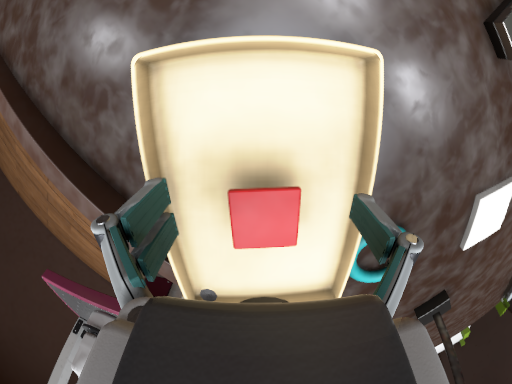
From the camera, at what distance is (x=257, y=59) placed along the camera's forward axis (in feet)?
0.429

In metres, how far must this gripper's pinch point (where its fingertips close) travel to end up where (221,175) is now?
0.053

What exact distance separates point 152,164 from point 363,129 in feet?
0.561

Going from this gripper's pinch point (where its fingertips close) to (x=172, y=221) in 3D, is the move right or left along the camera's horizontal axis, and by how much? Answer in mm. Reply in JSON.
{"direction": "left", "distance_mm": 60}

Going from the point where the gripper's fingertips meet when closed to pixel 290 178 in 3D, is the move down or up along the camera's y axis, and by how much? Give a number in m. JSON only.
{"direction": "up", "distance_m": 0.021}

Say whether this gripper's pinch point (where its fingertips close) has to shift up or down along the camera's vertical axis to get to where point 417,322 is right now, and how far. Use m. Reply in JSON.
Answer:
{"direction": "down", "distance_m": 0.021}

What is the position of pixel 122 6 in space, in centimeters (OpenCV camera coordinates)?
(-12.7, -17.6, 11.2)

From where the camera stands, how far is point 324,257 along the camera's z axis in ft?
0.687

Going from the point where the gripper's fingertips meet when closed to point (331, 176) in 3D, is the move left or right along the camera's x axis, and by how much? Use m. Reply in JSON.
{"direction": "right", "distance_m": 0.061}

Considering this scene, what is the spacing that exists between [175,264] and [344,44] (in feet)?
0.748

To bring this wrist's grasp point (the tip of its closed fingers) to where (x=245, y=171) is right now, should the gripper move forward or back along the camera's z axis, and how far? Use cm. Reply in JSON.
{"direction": "forward", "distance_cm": 3.4}

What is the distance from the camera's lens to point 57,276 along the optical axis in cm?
25.7

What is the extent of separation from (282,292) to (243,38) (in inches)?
9.97

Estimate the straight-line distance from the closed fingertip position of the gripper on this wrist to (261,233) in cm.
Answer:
3.3

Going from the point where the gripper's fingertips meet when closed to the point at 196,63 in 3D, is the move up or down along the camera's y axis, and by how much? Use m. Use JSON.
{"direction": "up", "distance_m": 0.105}

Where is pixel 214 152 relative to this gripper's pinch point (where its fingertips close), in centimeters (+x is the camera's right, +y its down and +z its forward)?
(-3.6, -4.1, 2.7)

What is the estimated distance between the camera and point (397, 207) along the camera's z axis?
0.203 m

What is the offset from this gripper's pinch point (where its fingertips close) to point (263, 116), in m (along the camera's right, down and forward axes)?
(0.002, -0.066, 0.017)

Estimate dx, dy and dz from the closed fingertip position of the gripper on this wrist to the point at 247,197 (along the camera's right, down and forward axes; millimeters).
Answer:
(-10, -6, 12)

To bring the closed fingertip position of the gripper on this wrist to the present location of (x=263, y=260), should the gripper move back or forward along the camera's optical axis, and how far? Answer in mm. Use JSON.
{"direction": "forward", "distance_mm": 75}
